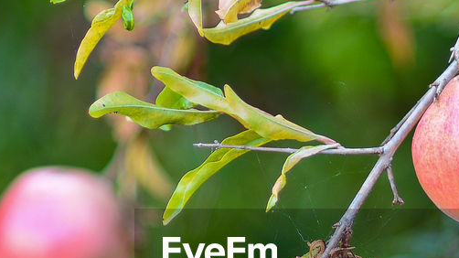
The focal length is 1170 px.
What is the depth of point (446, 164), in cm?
51.7
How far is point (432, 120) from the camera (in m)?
0.528
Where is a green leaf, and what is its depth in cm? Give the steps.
Pixel: (237, 107)
Edge pixels: (152, 72), (332, 142)
Size in the image = √((332 − 152)² + (142 − 72)²) = 193 px
True size ≈ 8.6 cm
Depth = focal length × true size ÷ size in the image = 1170 × 8.6 ÷ 193 = 52.1 cm
